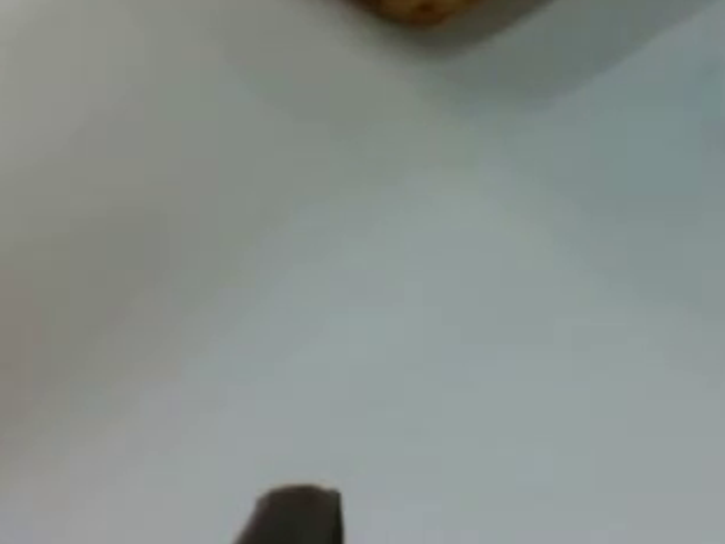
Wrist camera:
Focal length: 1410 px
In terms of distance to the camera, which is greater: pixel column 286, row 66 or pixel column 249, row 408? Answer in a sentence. Pixel column 286, row 66 is more distant.
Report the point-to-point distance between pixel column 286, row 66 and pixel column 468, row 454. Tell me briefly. Estimated: 19.3 cm.
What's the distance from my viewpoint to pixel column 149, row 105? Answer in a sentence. It's about 55.5 cm away.
